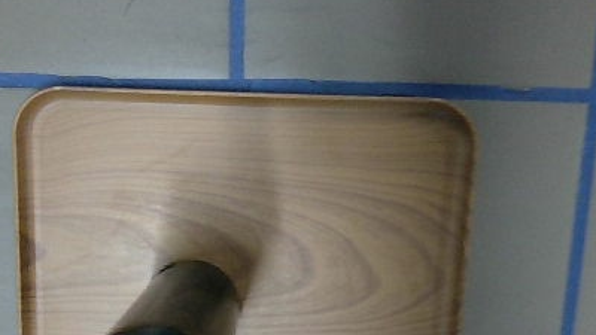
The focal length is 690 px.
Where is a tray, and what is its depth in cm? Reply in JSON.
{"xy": [328, 203], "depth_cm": 47.9}
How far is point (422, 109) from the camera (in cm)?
46.8
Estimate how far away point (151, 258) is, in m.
0.486
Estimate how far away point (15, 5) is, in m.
0.455
